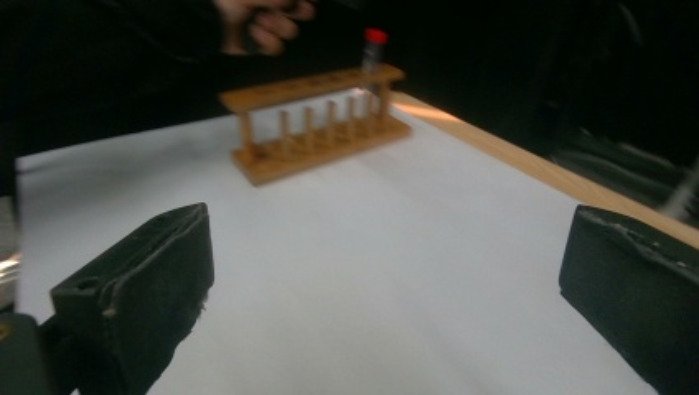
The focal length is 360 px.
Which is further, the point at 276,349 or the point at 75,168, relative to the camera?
the point at 75,168

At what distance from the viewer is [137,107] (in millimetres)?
502

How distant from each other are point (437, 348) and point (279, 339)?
0.359 ft

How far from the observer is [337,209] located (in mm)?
368

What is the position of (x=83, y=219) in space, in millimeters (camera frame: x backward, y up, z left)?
(-340, -22, 254)

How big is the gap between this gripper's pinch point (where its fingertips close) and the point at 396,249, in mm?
220

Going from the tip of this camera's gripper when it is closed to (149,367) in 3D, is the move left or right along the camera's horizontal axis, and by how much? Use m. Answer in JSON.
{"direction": "left", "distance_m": 0.045}

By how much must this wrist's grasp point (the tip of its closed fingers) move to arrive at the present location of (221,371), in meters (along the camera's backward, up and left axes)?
(-0.115, -0.105, 0.090)

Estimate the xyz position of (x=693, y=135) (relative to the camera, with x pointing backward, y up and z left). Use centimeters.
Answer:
(-167.3, 28.7, -161.6)

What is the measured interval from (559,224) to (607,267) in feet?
1.09

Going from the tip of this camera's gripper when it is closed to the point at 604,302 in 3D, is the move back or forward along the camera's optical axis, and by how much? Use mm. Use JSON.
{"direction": "back", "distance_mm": 39}

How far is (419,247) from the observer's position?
32.8 centimetres

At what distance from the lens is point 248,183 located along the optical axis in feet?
1.31

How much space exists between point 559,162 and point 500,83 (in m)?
0.60

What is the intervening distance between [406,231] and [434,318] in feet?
0.32

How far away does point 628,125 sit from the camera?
182.3 cm

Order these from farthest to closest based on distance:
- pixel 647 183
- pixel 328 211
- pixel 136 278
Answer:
pixel 647 183 → pixel 328 211 → pixel 136 278

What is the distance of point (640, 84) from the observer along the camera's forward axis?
1722mm

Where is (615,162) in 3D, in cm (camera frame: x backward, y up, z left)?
(-178.3, 17.4, -133.8)

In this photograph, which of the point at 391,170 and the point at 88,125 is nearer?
the point at 391,170

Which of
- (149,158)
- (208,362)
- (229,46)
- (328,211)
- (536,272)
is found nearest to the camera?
(208,362)

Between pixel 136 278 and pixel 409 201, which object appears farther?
pixel 409 201

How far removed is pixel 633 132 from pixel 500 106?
88.6 cm

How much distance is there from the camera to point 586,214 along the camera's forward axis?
0.254 ft

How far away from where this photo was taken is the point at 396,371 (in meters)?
0.23

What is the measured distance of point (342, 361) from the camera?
237mm

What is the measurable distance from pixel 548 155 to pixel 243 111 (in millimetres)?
1624
